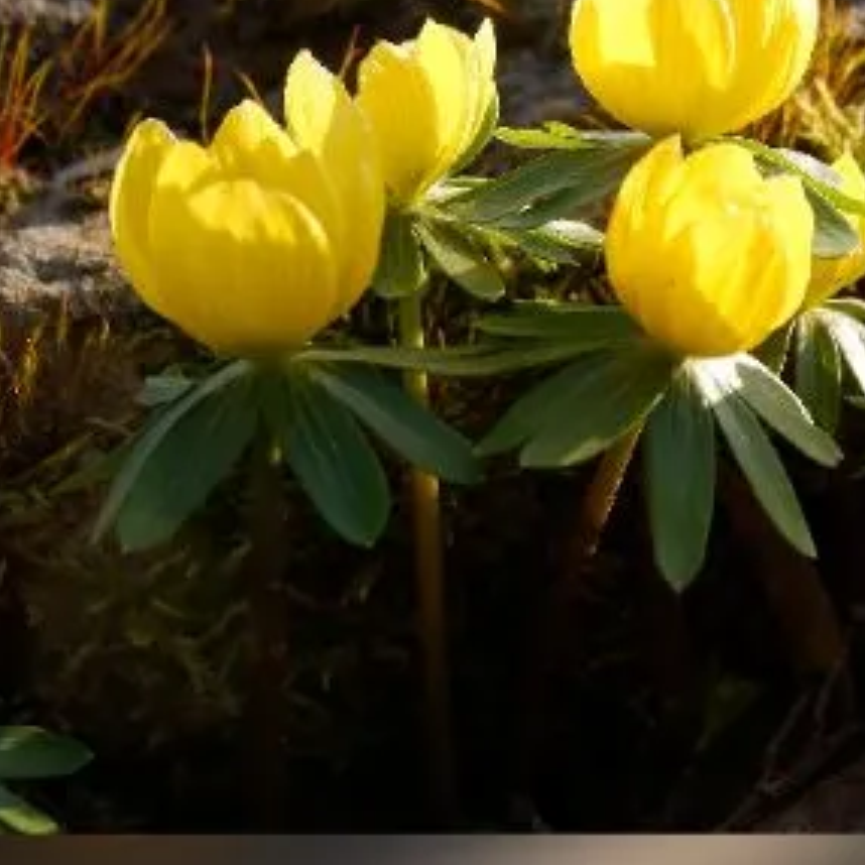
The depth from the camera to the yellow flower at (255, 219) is 16 in.
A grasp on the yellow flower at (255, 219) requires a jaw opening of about 1 in.
